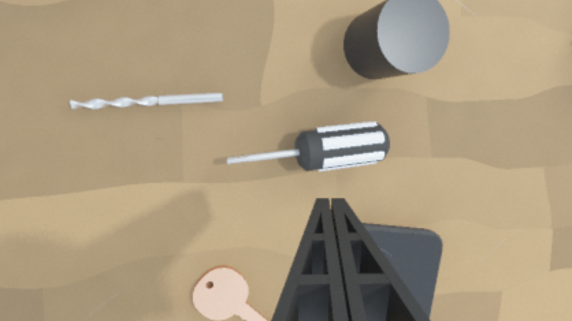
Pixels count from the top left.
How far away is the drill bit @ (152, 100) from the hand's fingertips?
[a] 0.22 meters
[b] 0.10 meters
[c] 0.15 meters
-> [b]
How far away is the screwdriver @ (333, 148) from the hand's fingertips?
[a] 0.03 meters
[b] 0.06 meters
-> [b]
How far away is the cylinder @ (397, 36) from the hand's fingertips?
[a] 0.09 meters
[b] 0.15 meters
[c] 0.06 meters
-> [a]
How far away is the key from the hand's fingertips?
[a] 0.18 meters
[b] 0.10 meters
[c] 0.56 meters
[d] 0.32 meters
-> [b]
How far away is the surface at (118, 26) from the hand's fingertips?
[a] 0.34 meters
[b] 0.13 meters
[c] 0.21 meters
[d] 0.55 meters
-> [b]
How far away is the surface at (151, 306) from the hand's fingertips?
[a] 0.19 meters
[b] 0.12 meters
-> [b]
